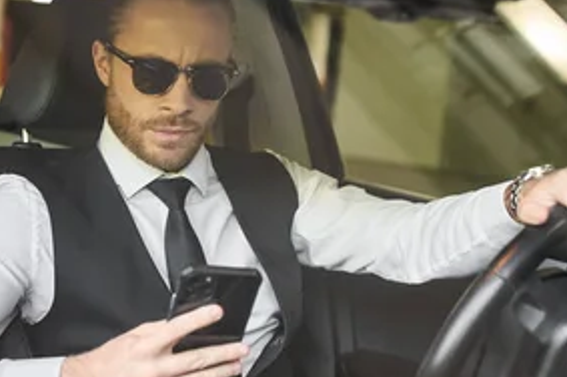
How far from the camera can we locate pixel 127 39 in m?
0.83

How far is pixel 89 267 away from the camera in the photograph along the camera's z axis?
0.82m

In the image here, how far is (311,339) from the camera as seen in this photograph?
35.0 inches

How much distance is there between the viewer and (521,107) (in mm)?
979

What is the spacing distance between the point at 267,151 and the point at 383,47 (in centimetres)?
15

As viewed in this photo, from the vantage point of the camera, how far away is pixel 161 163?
84 centimetres

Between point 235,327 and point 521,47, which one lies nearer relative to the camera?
point 235,327

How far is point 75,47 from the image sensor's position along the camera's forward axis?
0.84 meters

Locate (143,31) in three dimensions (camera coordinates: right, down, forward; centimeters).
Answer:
(-9, -10, 83)

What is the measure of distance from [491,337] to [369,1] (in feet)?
0.95

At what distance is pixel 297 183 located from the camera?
93 cm

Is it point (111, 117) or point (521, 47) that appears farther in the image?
point (521, 47)

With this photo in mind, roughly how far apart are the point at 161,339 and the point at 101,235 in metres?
0.08

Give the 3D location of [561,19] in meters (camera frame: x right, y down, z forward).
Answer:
(0.24, -0.15, 1.09)

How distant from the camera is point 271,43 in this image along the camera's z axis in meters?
0.93

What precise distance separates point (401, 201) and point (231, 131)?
152mm

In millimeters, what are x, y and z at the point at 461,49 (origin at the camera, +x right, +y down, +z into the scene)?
(145, -113, 1015)

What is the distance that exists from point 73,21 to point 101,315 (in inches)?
7.9

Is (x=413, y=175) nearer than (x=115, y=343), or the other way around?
(x=115, y=343)

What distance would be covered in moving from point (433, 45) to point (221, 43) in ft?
0.72

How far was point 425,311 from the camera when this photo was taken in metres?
0.93
